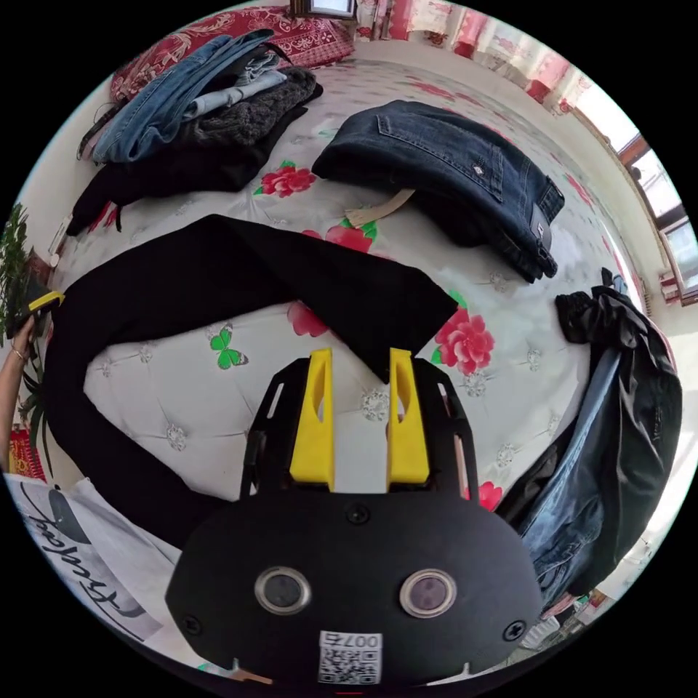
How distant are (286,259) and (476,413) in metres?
0.28

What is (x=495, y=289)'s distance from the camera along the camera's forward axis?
0.741 feet

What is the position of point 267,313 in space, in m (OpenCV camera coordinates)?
(-0.090, -0.047, 0.206)

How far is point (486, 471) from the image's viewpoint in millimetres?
202

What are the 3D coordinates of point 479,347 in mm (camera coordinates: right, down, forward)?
(156, -11, 217)

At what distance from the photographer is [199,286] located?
0.20 m

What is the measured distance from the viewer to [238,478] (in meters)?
0.18

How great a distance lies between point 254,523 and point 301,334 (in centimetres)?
18.1

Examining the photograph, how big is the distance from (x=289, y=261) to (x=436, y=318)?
0.18 meters

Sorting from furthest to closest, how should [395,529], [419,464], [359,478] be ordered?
[359,478]
[419,464]
[395,529]

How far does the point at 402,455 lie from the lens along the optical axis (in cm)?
6.4

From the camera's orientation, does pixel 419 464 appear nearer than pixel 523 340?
Yes

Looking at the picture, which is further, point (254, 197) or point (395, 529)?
point (254, 197)

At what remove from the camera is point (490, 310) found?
0.729ft

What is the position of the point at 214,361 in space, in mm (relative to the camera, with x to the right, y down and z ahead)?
(-151, 6, 197)

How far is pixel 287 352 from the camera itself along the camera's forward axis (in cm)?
20.3

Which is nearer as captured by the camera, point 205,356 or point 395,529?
point 395,529

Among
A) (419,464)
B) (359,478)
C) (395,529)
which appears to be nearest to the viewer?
(395,529)

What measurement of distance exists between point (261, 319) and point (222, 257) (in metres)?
0.10

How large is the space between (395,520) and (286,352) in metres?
0.18

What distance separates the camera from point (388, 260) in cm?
21.6

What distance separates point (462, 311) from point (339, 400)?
17.6 cm

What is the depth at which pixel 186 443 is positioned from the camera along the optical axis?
184mm
